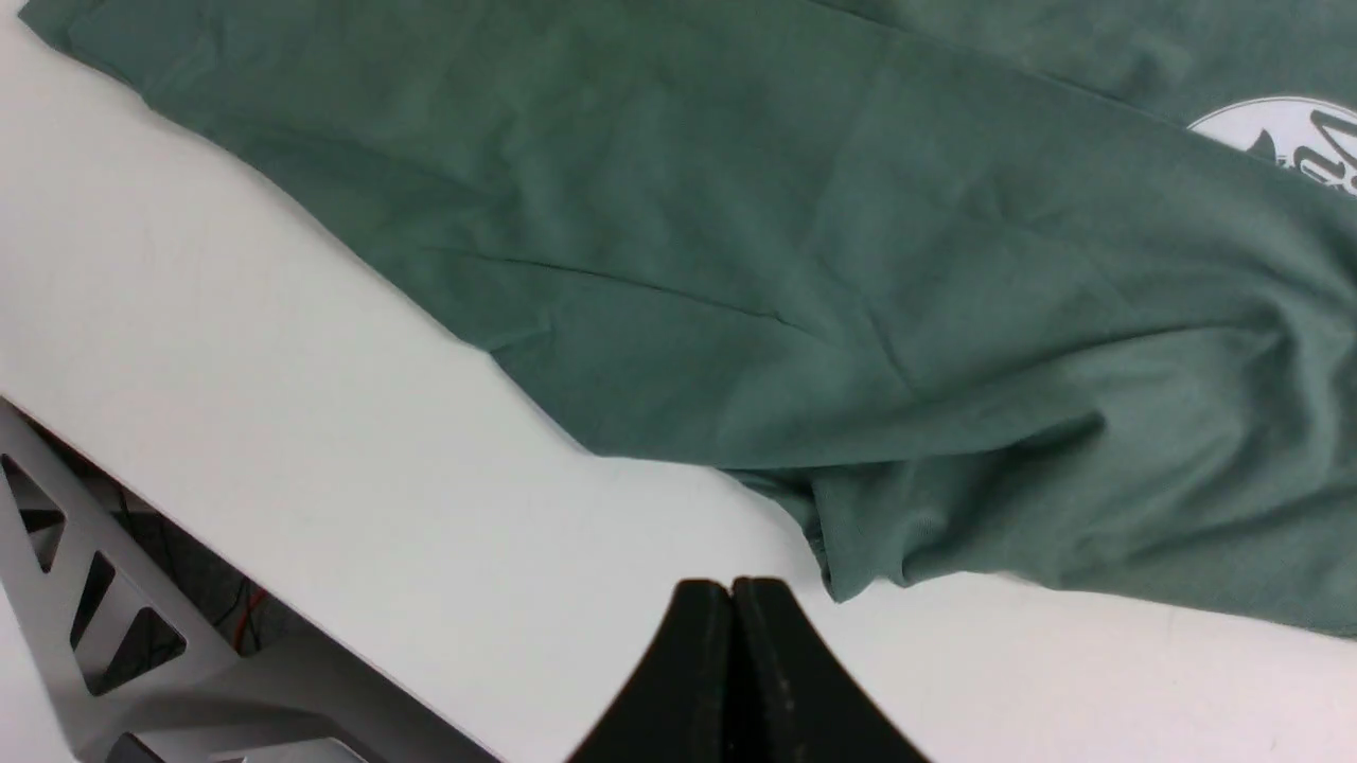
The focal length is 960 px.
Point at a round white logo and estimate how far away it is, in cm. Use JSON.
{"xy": [1298, 130], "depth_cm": 27.9}
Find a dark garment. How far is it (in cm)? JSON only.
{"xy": [850, 268], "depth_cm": 30.3}
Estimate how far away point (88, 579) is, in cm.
51.2
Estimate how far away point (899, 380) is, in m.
0.292
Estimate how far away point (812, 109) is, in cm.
31.2
